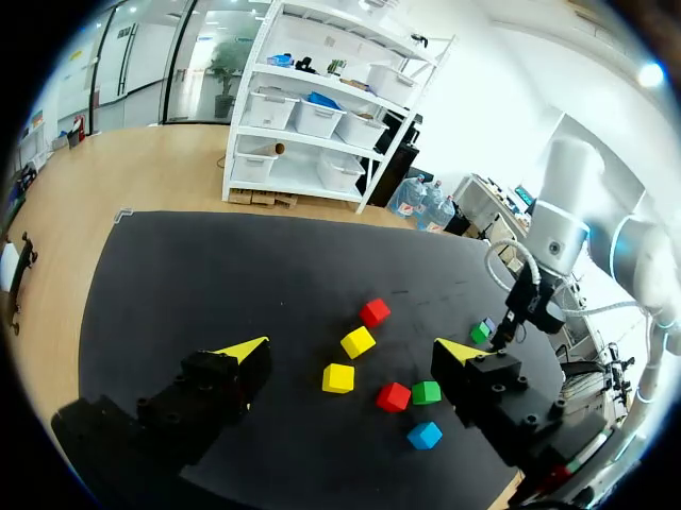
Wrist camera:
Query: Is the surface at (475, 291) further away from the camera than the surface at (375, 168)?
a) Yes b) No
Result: b)
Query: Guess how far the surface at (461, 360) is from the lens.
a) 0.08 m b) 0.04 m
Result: a)
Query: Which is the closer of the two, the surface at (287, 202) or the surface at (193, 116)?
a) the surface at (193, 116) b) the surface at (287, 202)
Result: b)
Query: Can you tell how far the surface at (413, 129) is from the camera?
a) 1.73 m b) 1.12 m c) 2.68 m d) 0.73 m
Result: a)
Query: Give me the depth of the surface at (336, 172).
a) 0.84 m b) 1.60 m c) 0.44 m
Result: b)
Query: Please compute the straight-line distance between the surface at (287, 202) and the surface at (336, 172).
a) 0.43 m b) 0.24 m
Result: a)
